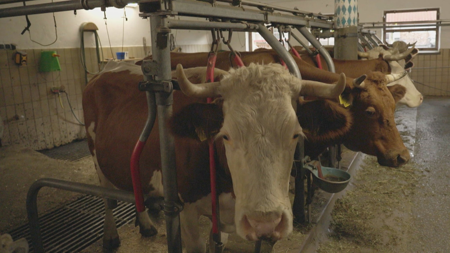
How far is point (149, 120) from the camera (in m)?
1.54
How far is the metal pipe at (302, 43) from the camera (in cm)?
327.0
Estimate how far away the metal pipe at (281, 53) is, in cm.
215.4
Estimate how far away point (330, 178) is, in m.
2.26
